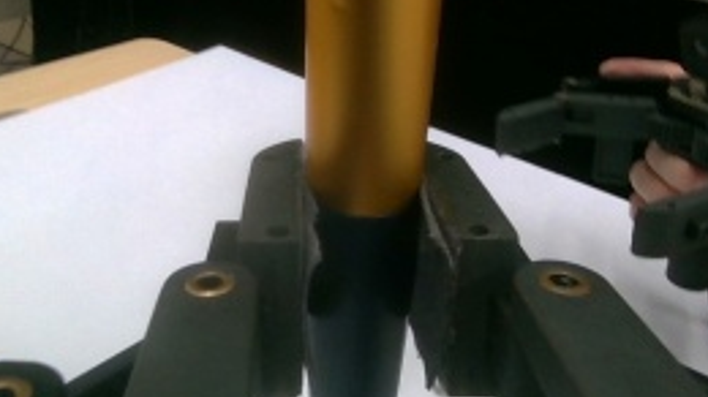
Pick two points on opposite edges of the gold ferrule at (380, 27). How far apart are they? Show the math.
Physical size ≈ 1.9 cm
Endpoints: (306, 23), (437, 31)
Apparent size = √((437 - 306)² + (31 - 23)²) = 131 px
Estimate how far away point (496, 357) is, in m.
0.075
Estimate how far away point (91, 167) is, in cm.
41.3
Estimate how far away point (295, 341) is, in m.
0.077
